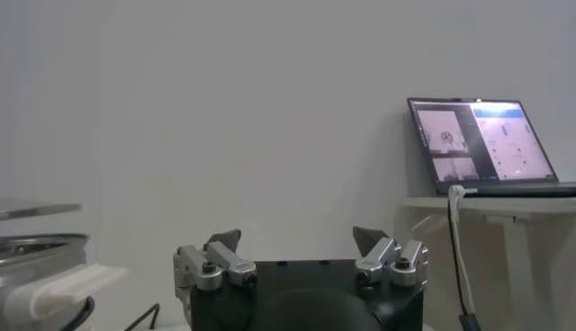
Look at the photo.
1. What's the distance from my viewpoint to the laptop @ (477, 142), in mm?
722 millimeters
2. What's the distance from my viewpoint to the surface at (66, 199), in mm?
552 millimeters
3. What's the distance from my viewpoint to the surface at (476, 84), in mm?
807 millimeters
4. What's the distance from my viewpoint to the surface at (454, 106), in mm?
750 millimeters
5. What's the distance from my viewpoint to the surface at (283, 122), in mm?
664 millimeters
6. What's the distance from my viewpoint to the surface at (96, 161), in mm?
567 millimeters
